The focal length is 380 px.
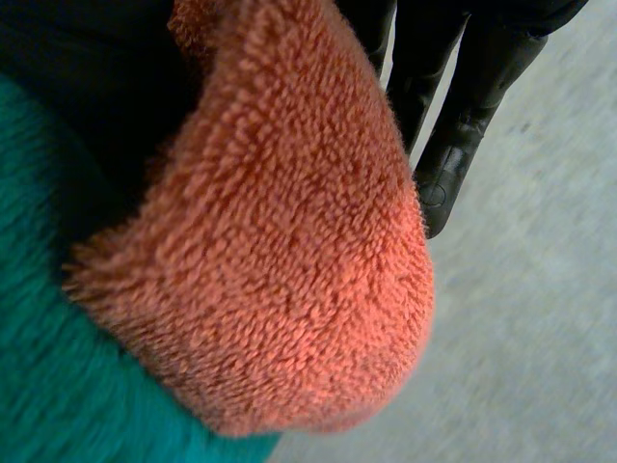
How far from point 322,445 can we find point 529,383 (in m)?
0.304

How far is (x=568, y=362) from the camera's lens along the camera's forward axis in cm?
50.7

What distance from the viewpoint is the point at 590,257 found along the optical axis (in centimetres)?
48.4

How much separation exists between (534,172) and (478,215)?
3.38 inches

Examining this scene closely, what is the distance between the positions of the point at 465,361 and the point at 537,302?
123mm

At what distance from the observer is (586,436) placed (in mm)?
521

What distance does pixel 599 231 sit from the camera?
1.570 ft

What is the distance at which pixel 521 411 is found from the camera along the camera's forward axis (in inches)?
20.61

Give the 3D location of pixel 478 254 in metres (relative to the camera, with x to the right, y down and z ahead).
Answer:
(0.228, 0.034, 0.497)

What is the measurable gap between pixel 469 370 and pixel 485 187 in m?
0.252

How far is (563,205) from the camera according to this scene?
47.8 centimetres

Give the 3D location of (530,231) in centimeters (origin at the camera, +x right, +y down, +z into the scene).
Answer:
(29.1, 0.5, 48.7)

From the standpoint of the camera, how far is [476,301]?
1.659 feet

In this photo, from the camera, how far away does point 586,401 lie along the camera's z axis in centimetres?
51.4

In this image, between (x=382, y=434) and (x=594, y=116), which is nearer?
(x=594, y=116)

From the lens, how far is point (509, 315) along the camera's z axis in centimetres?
50.5

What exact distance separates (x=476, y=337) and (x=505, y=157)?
240 millimetres

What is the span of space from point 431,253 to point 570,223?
0.582ft

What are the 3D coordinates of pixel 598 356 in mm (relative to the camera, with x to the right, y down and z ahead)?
(391, 171, 502)
